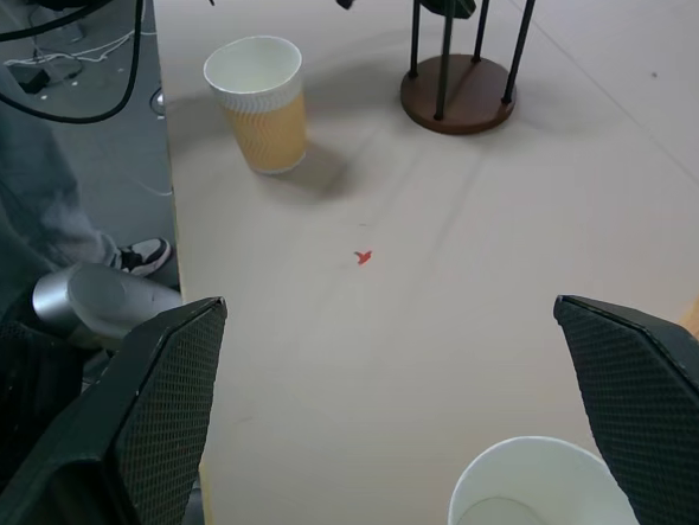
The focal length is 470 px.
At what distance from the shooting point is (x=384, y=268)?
1.084 ft

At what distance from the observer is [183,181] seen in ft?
1.290

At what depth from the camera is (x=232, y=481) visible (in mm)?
258

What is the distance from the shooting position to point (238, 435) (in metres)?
0.271

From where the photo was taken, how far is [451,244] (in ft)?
1.112

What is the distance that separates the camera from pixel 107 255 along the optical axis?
1.143m

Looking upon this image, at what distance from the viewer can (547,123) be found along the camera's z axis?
0.406 m

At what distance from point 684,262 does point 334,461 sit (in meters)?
0.267

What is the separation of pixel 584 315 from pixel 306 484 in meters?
0.208

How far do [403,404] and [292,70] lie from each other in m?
0.260

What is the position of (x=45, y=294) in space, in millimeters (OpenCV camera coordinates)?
(-286, 30, 435)

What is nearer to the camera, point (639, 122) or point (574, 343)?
point (574, 343)

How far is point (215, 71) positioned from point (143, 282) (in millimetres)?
267

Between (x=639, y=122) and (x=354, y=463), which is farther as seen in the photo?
(x=639, y=122)

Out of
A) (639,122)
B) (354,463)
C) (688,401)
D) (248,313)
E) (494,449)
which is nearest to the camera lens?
(688,401)

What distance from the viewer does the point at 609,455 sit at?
3.32 inches

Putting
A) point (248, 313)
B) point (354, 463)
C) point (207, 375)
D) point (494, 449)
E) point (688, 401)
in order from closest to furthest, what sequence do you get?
point (688, 401) → point (207, 375) → point (494, 449) → point (354, 463) → point (248, 313)

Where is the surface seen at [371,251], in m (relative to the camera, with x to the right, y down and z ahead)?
(0.016, -0.007, 0.339)

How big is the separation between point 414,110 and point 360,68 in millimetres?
92

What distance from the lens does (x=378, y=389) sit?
28.2 centimetres

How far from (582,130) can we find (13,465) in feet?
1.687

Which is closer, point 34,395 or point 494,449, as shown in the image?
point 494,449

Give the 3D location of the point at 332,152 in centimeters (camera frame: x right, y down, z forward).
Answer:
(-1.4, -9.3, 40.1)
